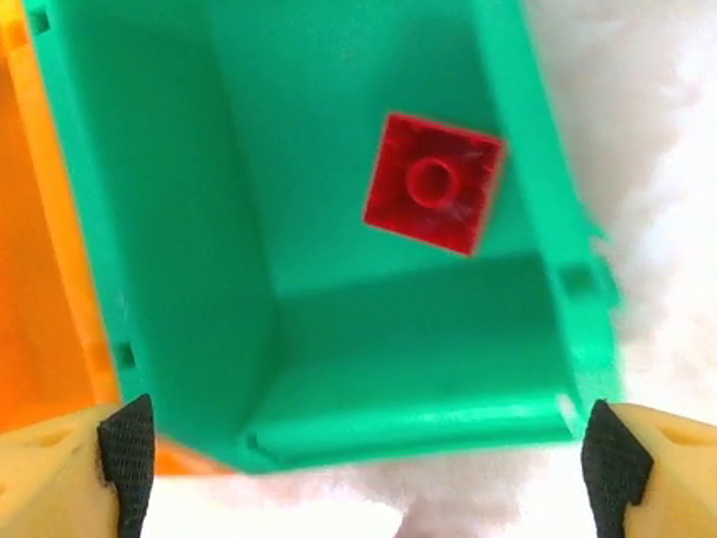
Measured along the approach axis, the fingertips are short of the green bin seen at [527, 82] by 60 mm.
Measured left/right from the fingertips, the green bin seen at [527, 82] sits 33 mm to the right.
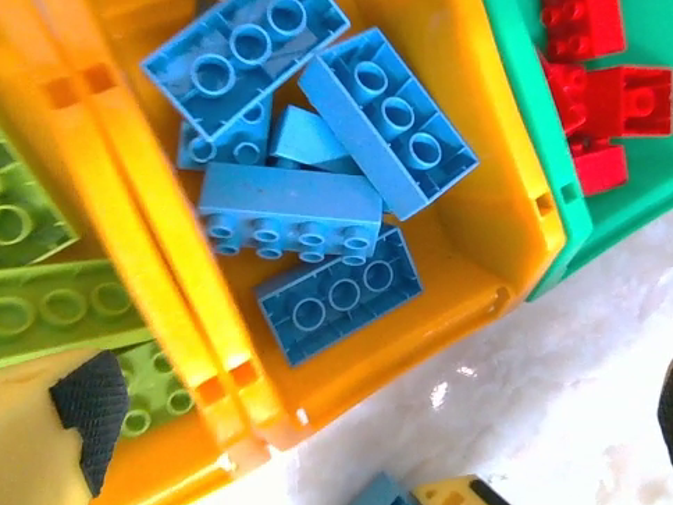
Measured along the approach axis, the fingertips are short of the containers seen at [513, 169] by 100 mm.
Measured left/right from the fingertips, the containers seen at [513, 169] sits 42 mm to the right.
